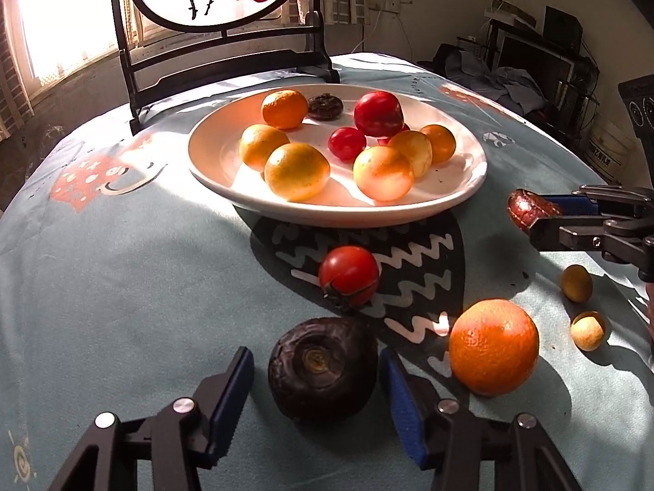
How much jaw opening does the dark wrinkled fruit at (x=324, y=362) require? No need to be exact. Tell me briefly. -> Around 4 cm, I'd say.
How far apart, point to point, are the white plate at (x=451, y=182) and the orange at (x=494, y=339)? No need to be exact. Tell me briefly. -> About 15 cm.
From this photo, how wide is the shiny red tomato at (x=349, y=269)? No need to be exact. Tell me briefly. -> About 3 cm.
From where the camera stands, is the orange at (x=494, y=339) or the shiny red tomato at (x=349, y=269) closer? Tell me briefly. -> Should be the orange.
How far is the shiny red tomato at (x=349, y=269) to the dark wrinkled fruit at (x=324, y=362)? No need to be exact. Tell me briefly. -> 5 cm
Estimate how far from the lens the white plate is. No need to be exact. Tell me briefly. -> About 19 cm from the camera.
